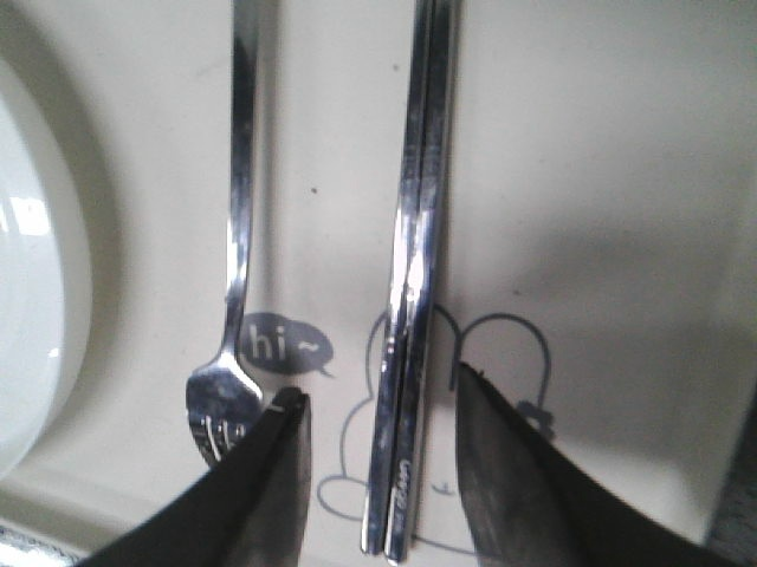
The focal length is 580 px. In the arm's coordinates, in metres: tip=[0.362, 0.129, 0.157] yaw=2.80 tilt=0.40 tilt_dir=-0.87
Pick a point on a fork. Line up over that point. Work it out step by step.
Fork: pixel (225, 398)
Where the gripper would land: (440, 367)
Error right in the picture ≈ -0.056 m
Error up in the picture ≈ -0.009 m
Picture right, in the arm's axes = (cos(yaw), sin(yaw)) = (cos(2.80), sin(2.80)) = (-0.942, 0.335)
Picture up, in the arm's axes = (-sin(yaw), cos(yaw)) = (-0.335, -0.942)
Move = error right × picture right + error up × picture up = -0.056 × (-0.942, 0.335) + (-0.009) × (-0.335, -0.942) = (0.056, -0.010) m
Goal = tip + move = (0.362, 0.129) + (0.056, -0.010) = (0.418, 0.119) m
Length of the move = √(0.056² + (-0.010)²) = 0.057 m
Lined up before the move (within 0.02 m)? 0.057 ≥ 0.02, so no
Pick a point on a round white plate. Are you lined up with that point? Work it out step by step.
Round white plate: pixel (62, 288)
Where the gripper would land: (440, 367)
Error right in the picture ≈ -0.097 m
Error up in the picture ≈ 0.022 m
Picture right, in the arm's axes = (cos(yaw), sin(yaw)) = (cos(2.80), sin(2.80)) = (-0.942, 0.335)
Picture up, in the arm's axes = (-sin(yaw), cos(yaw)) = (-0.335, -0.942)
Move = error right × picture right + error up × picture up = -0.097 × (-0.942, 0.335) + 0.022 × (-0.335, -0.942) = (0.084, -0.053) m
Goal = tip + move = (0.362, 0.129) + (0.084, -0.053) = (0.446, 0.076) m
Length of the move = √(0.084² + (-0.053)²) = 0.099 m
Lined up (within 0.02 m)? 0.099 ≥ 0.02, so no
